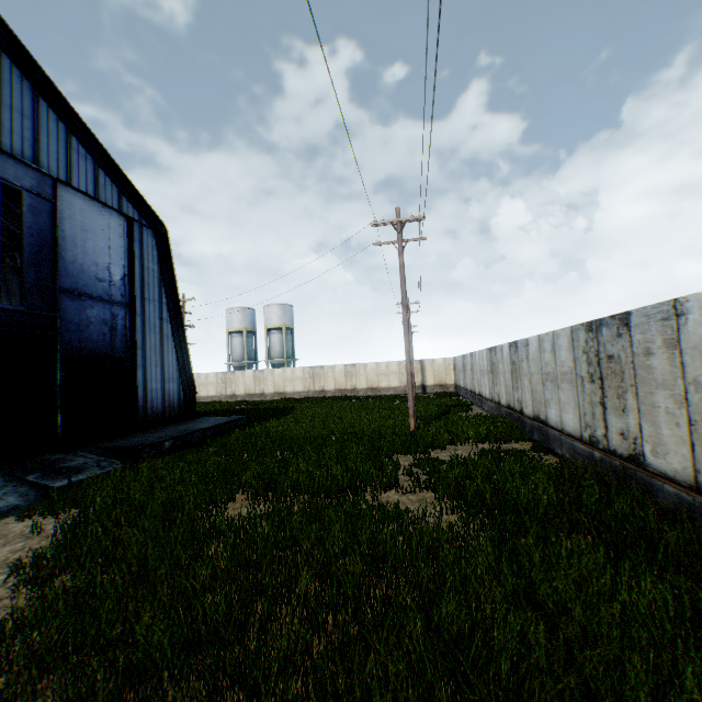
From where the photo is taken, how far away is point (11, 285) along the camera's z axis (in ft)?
71.8

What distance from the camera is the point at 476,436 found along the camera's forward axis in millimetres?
13602

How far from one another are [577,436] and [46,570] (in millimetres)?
11161

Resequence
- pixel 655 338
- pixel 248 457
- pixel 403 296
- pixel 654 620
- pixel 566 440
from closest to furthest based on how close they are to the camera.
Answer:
pixel 654 620
pixel 655 338
pixel 566 440
pixel 248 457
pixel 403 296

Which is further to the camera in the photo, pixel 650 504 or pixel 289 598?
pixel 650 504

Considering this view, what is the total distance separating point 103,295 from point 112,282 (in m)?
0.86

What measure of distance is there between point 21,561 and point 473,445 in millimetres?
12120

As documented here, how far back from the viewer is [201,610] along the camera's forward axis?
4.00 m

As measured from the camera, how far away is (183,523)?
6.67m

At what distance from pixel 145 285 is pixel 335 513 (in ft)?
54.6

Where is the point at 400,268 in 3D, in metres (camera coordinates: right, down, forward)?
(2.15, -3.56, 15.09)

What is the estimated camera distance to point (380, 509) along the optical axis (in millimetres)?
6668

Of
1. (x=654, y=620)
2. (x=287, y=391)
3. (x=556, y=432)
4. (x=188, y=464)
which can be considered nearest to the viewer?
(x=654, y=620)

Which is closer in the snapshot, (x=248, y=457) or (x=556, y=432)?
(x=556, y=432)

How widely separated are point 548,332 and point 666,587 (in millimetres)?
7908

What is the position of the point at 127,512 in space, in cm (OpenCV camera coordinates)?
(-458, 332, 720)

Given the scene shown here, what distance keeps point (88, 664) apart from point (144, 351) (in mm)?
16523

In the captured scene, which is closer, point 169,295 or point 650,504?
point 650,504

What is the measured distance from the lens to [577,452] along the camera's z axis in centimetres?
905

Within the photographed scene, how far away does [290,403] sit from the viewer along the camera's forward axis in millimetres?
33375

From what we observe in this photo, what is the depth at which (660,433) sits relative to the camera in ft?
19.4

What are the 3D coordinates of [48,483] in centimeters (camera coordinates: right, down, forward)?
(-864, 378, 1004)

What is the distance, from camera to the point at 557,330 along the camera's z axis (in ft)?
32.3
